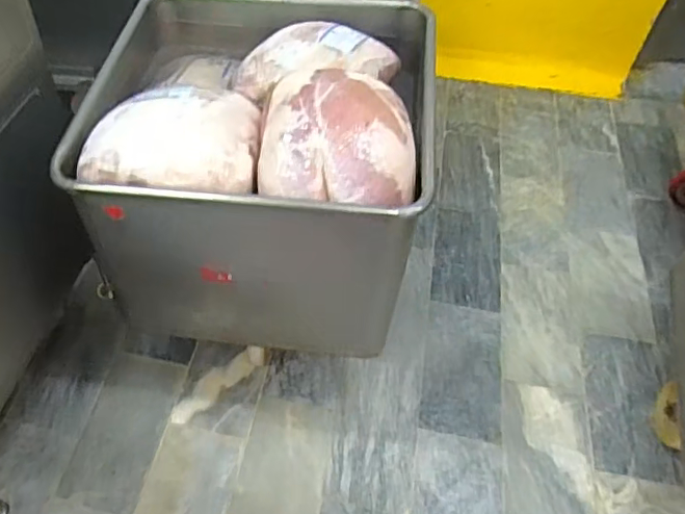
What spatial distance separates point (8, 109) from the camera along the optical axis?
99.5 cm

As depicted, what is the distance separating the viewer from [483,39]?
2.402 metres

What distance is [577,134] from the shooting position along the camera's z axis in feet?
7.254

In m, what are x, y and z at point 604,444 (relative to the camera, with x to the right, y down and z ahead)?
(0.613, 0.450, 1.451)

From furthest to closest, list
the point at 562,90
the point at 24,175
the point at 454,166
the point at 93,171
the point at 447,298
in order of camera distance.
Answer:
the point at 562,90, the point at 454,166, the point at 447,298, the point at 24,175, the point at 93,171

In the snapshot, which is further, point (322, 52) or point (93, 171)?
point (322, 52)

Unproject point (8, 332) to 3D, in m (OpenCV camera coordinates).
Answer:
(-0.692, 0.156, 1.112)

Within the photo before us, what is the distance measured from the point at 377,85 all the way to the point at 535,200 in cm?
110.5

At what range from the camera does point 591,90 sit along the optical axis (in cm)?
238.6

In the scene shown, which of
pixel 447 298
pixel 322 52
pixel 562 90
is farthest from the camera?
pixel 562 90

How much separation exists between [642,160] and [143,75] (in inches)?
65.59

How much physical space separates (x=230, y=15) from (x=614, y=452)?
4.619ft

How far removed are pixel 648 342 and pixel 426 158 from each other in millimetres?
975

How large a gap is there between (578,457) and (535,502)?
0.164m

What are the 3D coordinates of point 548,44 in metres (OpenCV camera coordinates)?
(0.757, -0.796, 2.352)

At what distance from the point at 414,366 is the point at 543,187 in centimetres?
84.0

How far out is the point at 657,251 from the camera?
185.4cm

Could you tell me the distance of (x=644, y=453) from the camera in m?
1.442

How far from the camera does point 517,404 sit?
4.955ft

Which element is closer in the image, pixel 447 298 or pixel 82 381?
pixel 82 381

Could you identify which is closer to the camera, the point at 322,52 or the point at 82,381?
the point at 322,52

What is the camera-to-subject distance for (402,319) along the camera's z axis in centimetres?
164.8

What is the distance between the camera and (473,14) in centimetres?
236.2
